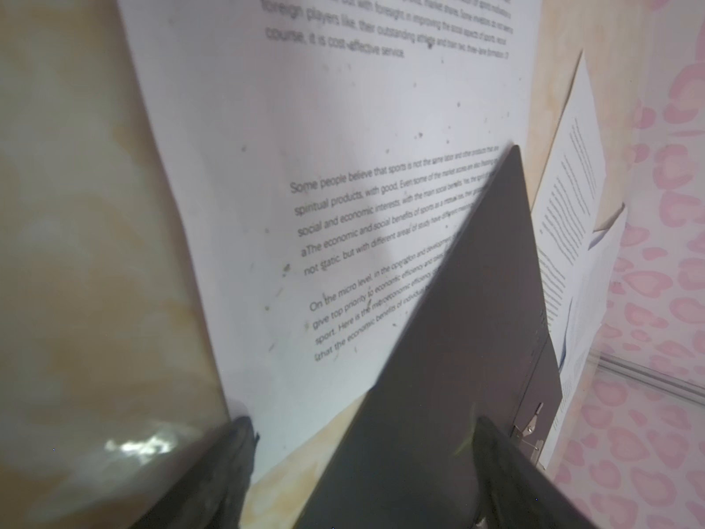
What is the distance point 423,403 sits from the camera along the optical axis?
6.56 inches

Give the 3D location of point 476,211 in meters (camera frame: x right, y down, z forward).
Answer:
(0.068, -0.027, 0.160)

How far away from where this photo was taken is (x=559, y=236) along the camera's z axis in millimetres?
284

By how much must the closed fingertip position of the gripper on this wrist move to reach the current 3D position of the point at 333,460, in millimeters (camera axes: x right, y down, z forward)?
(-10, 26, 31)

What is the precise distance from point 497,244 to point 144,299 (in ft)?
0.606

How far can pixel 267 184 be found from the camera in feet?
0.272

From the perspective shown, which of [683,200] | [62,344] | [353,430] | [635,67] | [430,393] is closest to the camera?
[62,344]

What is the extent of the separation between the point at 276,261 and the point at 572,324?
0.481 meters

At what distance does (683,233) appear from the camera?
50.5 centimetres

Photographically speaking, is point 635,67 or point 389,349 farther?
point 635,67

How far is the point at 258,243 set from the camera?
0.085m

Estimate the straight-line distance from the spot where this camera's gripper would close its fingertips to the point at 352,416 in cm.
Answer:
3.7

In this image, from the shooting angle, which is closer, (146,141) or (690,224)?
(146,141)

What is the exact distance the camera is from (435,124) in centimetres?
12.5

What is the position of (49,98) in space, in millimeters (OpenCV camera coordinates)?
(-54, -27, 54)

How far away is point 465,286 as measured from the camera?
0.171 meters

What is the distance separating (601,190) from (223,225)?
0.462 meters

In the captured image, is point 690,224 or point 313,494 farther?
point 690,224

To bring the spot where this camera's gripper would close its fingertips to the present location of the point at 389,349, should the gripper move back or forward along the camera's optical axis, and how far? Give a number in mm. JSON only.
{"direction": "forward", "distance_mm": 42}

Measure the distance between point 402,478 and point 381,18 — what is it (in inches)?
8.06

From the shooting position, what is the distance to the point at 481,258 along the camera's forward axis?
0.579 ft

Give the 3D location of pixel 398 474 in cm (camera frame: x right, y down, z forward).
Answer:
(2.6, 11.0, 16.5)

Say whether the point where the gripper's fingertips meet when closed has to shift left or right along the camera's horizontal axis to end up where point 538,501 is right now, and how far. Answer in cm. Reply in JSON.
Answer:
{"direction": "right", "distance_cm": 3.7}

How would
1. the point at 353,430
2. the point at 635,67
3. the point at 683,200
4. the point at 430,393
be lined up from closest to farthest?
the point at 353,430, the point at 430,393, the point at 635,67, the point at 683,200

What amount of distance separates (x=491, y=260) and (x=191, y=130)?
174 millimetres

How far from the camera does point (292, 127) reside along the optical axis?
84 millimetres
